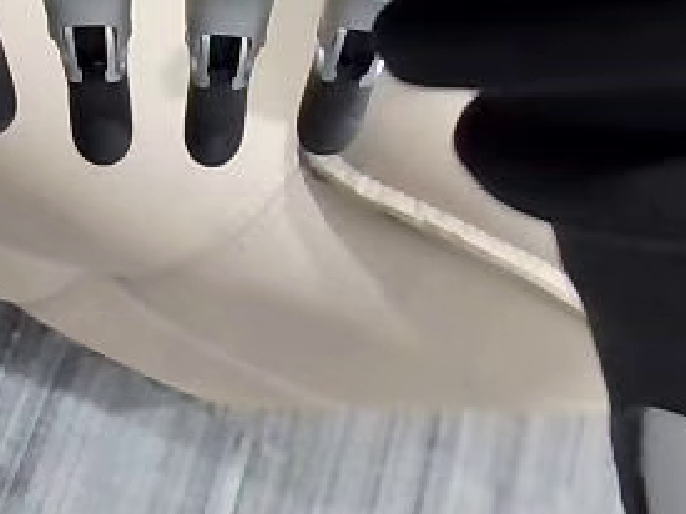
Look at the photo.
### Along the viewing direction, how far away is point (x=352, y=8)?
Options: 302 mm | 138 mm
138 mm

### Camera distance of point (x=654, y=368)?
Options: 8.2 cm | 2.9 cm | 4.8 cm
8.2 cm

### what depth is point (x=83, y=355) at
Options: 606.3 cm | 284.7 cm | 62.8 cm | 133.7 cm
62.8 cm

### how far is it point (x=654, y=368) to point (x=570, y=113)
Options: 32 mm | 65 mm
32 mm

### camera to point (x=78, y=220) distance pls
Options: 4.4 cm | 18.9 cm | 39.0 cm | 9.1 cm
39.0 cm

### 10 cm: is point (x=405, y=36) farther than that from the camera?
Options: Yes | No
No

